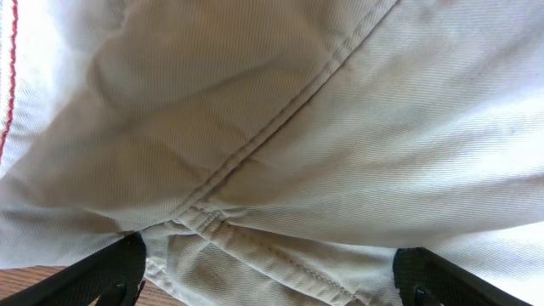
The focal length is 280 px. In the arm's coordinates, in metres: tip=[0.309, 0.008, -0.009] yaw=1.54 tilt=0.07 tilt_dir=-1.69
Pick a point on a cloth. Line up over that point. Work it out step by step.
Cloth: pixel (303, 135)
Where the gripper would land: (270, 251)
Offset right in the picture ≈ 0.009 m
Offset up in the picture ≈ 0.043 m
Picture right, in the arm's axes = (cos(yaw), sin(yaw)) = (cos(1.54), sin(1.54)) = (0.031, 1.000)
Picture up, in the arm's axes = (-sin(yaw), cos(yaw)) = (-1.000, 0.031)
Move = offset right × picture right + offset up × picture up = 0.009 × (0.031, 1.000) + 0.043 × (-1.000, 0.031) = (-0.043, 0.010) m
New position = tip + move = (0.309, 0.008) + (-0.043, 0.010) = (0.266, 0.018) m
Length of the move = √((-0.043)² + 0.010²) = 0.044 m
Lined up before moving (within 0.02 m)? 0.044 ≥ 0.02, so no
